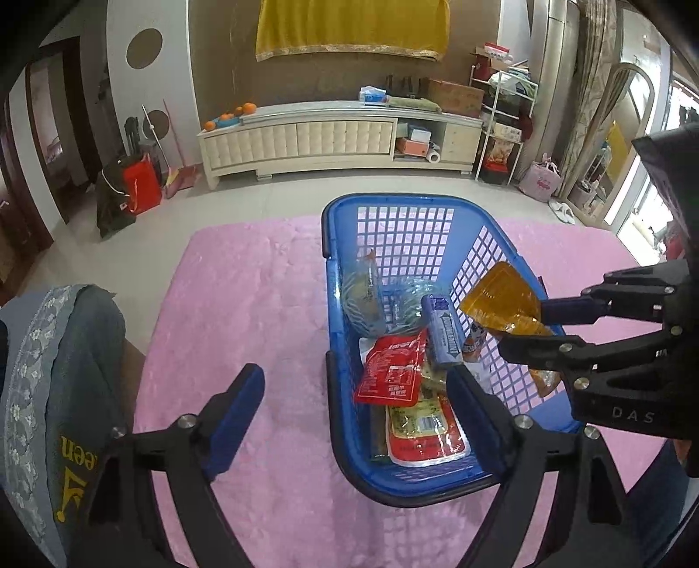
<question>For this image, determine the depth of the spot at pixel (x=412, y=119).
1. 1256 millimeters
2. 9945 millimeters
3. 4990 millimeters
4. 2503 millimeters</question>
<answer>1.</answer>
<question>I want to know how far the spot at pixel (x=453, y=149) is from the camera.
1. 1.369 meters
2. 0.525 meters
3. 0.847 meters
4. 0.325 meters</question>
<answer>1.</answer>
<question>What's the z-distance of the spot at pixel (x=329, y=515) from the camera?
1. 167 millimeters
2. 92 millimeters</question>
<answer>1.</answer>
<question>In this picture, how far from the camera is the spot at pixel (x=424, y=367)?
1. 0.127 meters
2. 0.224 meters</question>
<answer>2.</answer>
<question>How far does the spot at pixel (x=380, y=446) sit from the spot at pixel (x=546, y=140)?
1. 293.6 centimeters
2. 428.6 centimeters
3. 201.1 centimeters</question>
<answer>3.</answer>
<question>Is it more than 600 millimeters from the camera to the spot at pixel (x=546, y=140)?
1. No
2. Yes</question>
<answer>2.</answer>
